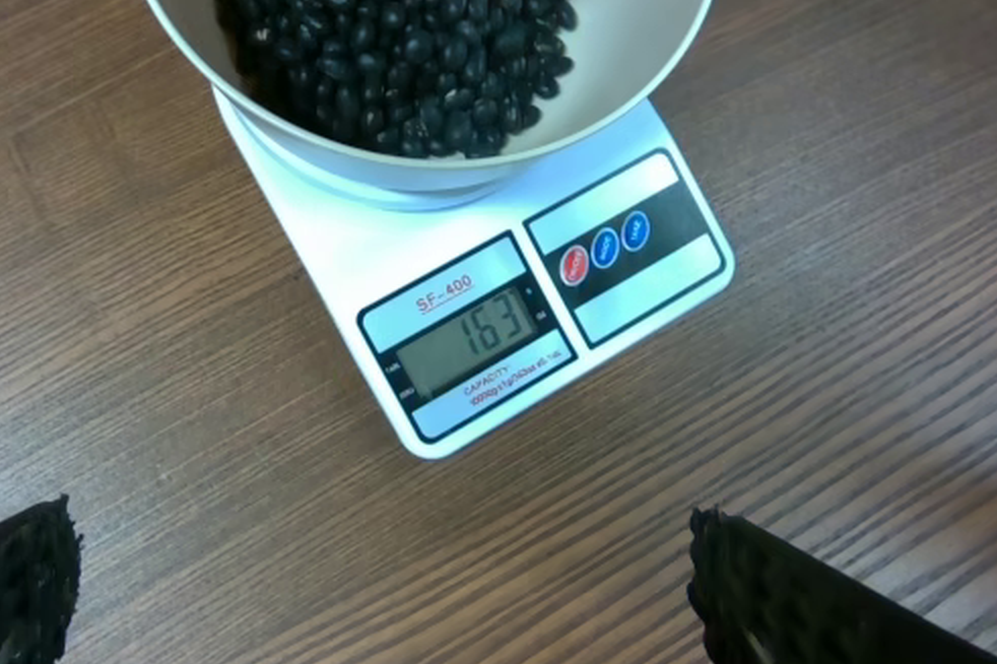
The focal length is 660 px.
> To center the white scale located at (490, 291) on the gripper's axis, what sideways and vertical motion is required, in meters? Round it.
right by 0.03 m; down by 0.03 m
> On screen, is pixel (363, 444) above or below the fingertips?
above
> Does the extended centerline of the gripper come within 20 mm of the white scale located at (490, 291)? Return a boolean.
false
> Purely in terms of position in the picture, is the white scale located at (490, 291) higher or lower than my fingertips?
higher
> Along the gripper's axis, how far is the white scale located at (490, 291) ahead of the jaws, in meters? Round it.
0.15 m
